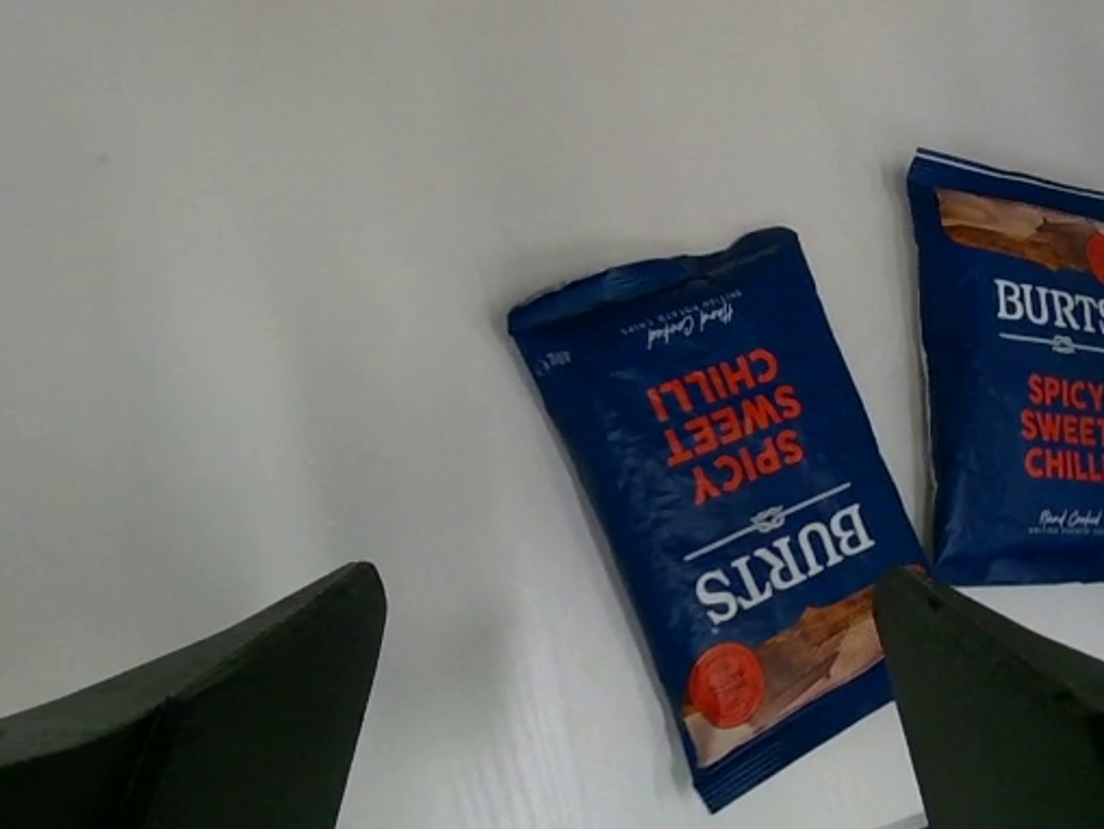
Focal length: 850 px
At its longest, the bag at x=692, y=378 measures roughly 0.193 meters.
